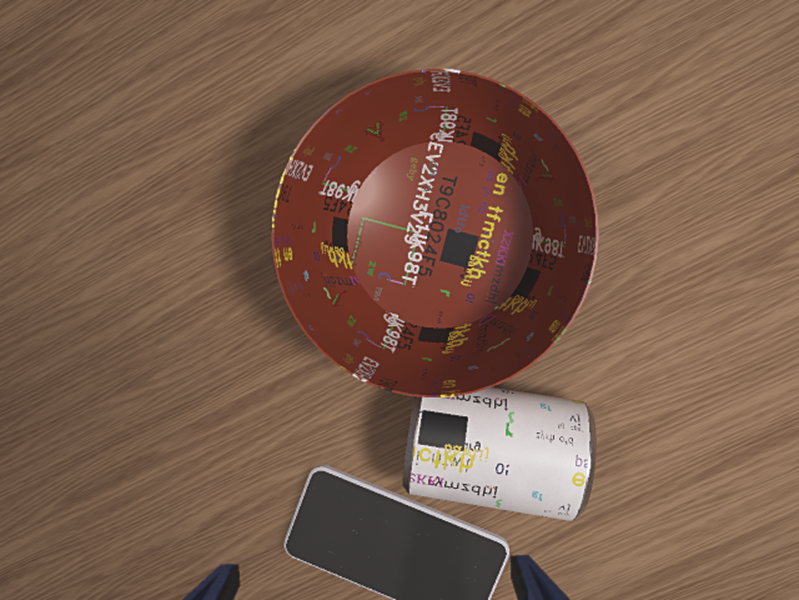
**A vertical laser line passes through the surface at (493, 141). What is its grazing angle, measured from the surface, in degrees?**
27

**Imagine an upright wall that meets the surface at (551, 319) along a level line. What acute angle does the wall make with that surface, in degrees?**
7

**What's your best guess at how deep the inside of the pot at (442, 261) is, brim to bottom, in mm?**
96

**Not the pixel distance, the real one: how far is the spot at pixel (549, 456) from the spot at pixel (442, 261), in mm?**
145

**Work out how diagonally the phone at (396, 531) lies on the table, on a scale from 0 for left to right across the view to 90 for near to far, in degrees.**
21

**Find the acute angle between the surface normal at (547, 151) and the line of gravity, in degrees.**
79

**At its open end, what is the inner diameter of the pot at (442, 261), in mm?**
170

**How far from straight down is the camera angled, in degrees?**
9

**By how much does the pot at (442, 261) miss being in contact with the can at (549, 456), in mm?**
10

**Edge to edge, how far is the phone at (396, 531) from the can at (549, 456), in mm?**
29

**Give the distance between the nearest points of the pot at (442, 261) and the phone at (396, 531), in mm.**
106

